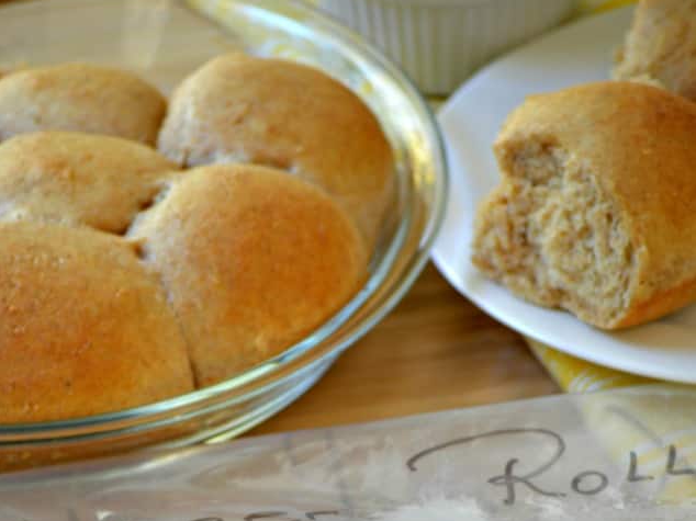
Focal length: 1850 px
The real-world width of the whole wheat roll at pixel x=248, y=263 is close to 2.7 inches.
